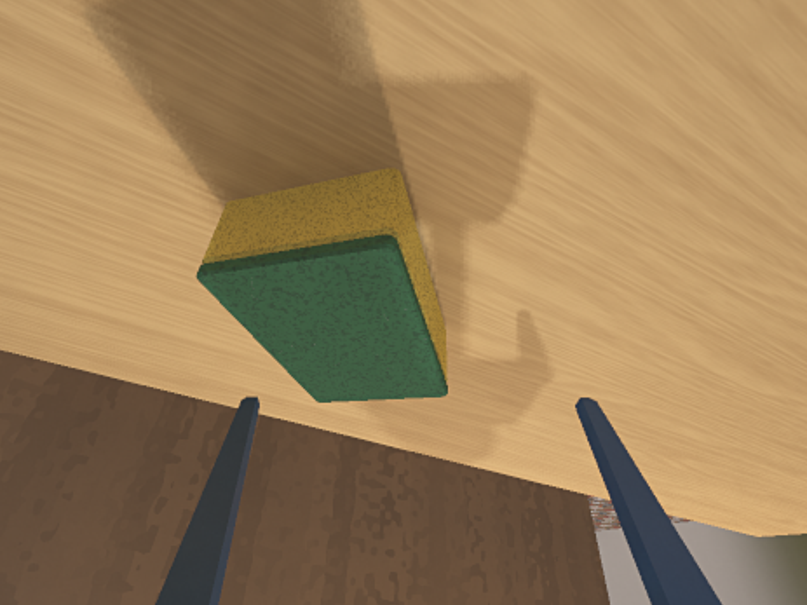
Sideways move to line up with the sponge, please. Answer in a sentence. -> I'd say 1.1 inches left.
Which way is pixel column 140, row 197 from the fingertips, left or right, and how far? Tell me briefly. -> About 4.4 inches left.
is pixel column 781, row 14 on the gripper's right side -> Yes
